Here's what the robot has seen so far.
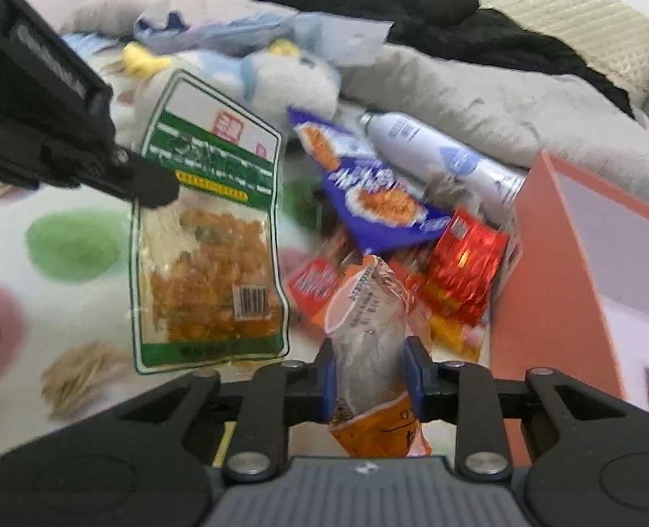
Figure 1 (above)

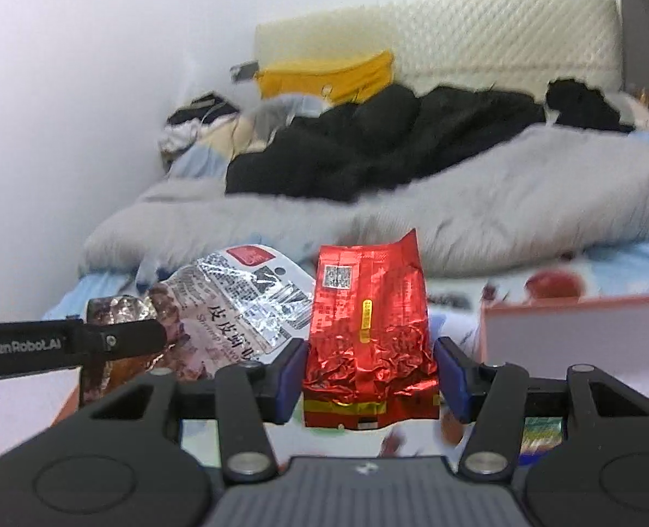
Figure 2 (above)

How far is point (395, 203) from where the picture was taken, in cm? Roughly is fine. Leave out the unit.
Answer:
67
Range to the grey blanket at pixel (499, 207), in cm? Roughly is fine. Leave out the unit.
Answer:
63
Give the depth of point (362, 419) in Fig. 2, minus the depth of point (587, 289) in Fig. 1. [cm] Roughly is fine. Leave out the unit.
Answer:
-4
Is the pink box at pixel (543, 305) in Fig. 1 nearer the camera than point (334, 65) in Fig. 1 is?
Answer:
yes
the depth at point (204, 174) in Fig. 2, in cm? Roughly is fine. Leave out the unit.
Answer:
129
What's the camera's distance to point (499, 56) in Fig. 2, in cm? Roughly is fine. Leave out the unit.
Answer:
155
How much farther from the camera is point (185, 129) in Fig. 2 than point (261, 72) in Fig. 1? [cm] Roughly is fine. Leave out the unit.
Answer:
140
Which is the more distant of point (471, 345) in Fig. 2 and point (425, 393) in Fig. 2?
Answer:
point (471, 345) in Fig. 2
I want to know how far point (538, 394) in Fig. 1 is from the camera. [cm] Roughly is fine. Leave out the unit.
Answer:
7
